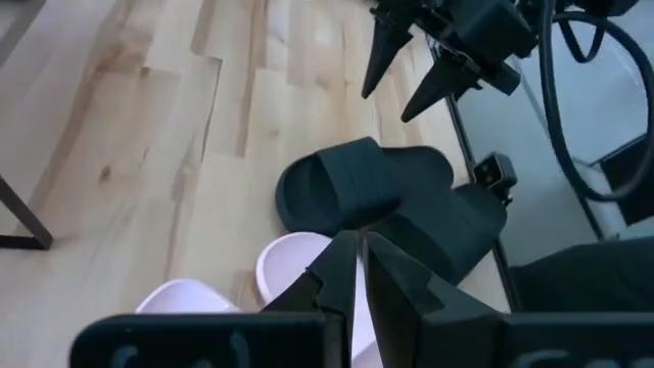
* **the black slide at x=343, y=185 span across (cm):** 9
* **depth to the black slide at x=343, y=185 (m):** 0.33
